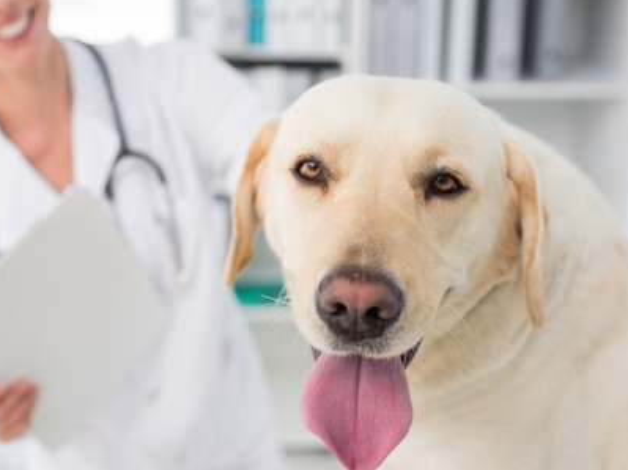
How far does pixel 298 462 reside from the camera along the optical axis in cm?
257

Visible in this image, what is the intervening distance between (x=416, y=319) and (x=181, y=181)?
754 millimetres

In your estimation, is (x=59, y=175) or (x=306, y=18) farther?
(x=306, y=18)

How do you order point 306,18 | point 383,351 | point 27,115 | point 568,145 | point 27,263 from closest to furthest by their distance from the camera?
point 383,351 < point 27,263 < point 27,115 < point 306,18 < point 568,145

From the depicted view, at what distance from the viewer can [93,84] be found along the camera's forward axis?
4.07 ft

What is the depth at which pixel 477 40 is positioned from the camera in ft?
7.98

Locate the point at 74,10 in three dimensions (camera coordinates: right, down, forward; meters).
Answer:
(-0.93, -0.88, 3.17)

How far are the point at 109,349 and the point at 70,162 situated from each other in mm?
303

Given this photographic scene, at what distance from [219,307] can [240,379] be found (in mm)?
177

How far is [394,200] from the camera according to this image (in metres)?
0.63

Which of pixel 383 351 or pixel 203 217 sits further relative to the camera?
pixel 203 217

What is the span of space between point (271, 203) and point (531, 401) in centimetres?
28

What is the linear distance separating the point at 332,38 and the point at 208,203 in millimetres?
1169

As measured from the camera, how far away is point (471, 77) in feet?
8.02

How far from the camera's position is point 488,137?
674 mm

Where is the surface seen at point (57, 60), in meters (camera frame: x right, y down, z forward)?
(-0.39, -0.26, 1.23)

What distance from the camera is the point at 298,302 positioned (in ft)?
2.02

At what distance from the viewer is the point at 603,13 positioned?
256 centimetres

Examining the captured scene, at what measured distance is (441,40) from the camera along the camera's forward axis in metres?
2.40

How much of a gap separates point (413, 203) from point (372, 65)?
1.83m

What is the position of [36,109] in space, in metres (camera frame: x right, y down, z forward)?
(-0.42, -0.19, 1.23)

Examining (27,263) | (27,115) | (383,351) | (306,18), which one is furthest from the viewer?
(306,18)

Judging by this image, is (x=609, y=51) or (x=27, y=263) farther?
(x=609, y=51)
